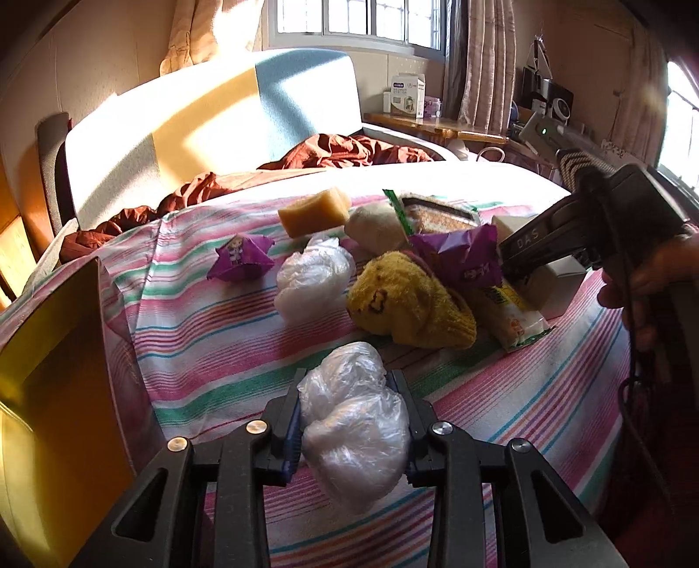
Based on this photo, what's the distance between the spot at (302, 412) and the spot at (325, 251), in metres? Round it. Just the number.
0.12

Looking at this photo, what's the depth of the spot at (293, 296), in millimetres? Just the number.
163

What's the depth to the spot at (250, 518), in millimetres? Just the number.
41

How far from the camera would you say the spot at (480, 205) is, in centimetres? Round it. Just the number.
36

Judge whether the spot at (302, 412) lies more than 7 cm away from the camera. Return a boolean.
True

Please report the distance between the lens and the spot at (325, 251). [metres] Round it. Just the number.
0.19

